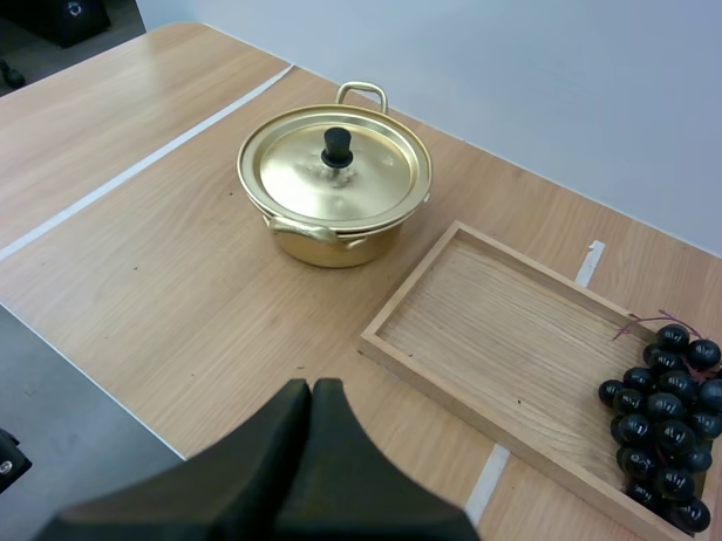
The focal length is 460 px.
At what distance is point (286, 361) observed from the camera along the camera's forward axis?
1.198 ft

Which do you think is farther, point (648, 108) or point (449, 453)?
point (648, 108)

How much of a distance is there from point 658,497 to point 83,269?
1.574 feet

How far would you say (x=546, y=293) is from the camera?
16.18 inches

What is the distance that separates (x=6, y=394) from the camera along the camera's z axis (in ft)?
3.378

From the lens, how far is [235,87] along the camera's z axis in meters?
0.593

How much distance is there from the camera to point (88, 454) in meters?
0.963

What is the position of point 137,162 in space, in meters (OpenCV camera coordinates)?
(-0.242, -0.118, 0.496)

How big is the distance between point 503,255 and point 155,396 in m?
0.317

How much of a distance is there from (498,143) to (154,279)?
1.305 ft

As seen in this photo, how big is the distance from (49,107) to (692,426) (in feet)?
2.331

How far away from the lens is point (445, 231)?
0.463m

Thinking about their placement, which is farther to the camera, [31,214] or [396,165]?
[31,214]

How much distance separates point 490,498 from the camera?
312 millimetres

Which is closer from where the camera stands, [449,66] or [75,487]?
[449,66]

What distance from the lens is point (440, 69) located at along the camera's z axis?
512mm

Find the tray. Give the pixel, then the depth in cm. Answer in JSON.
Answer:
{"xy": [502, 343], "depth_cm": 37.8}

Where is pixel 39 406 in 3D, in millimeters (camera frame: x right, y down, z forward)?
(-722, 307, 1018)
